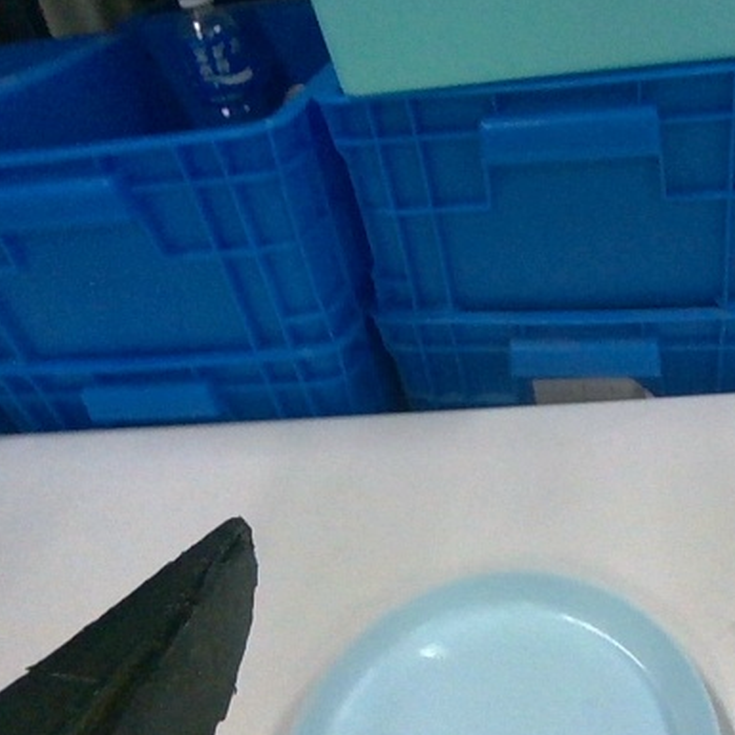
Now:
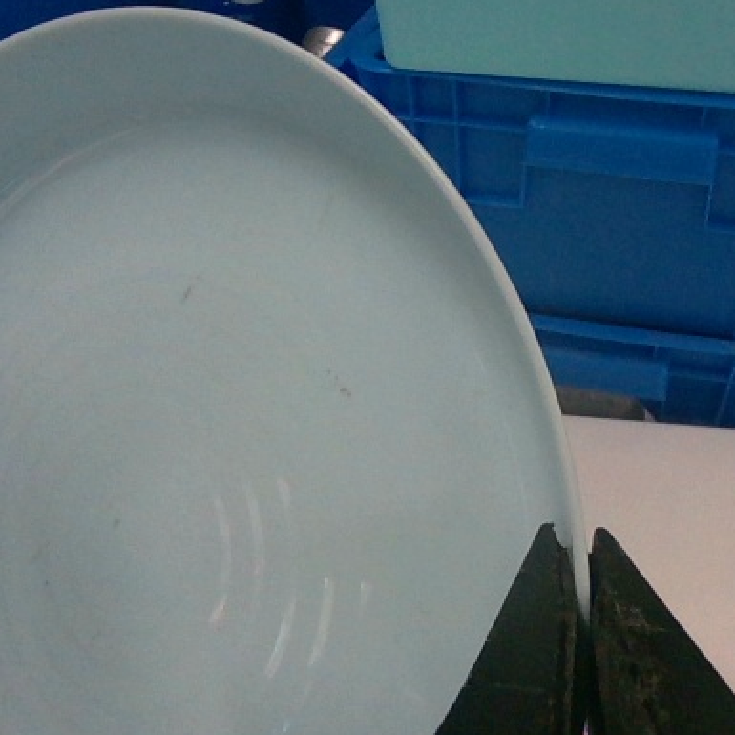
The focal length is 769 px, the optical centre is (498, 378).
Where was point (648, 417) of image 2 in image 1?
[649, 395]
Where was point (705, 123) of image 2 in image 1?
[642, 96]
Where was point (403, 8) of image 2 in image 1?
[349, 40]
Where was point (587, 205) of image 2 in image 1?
[550, 195]
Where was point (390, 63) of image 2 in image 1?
[348, 94]
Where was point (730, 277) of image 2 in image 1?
[700, 244]
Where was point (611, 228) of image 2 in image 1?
[577, 214]
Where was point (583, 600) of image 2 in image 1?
on the gripper
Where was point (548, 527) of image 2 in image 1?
on the gripper
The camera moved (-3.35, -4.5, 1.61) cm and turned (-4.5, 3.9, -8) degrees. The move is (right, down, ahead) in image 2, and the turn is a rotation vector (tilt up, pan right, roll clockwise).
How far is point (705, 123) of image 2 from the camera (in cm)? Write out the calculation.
Same point in image 1: (642, 96)
Lens distortion: small
With the camera's turn undone = (642, 96) rotated by (4.5, -3.9, 8) degrees = (635, 49)
Parallax in y = 49 - 123 = -74 px
Pixels from centre = 49 - 378 = -329 px
Depth = (focal length * move down - pixels from centre * move ahead) / parallax = (769 * (-4.5) - (-329) * 1.61) / (-74) = (-3460.5 - (-529.69)) / (-74) = -2930.81 / (-74) = 39.6 cm
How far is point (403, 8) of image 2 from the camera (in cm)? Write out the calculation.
Same point in image 1: (349, 40)
Lens distortion: small
With the camera's turn undone = (349, 40) rotated by (4.5, -3.9, 8) degrees = (343, -63)
Parallax in y = -63 - 8 = -71 px
Pixels from centre = -63 - 378 = -441 px
Depth = (focal length * move down - pixels from centre * move ahead) / parallax = (769 * (-4.5) - (-441) * 1.61) / (-71) = (-3460.5 - (-710.01)) / (-71) = -2750.49 / (-71) = 38.7 cm
